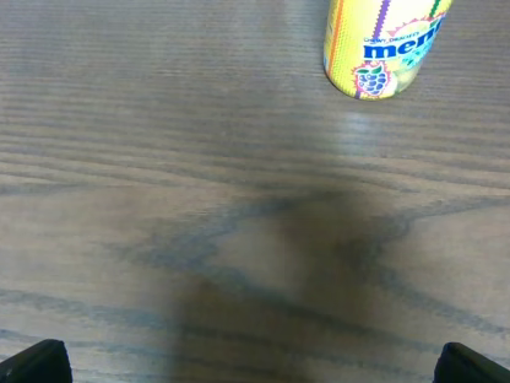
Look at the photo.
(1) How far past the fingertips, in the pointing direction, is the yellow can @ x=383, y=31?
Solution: I'd say 13.6 centimeters.
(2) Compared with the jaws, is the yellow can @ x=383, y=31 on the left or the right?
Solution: Right, judging by the image.
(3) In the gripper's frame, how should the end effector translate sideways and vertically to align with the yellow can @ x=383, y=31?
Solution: Move 6.4 centimeters right and 7.0 centimeters up.
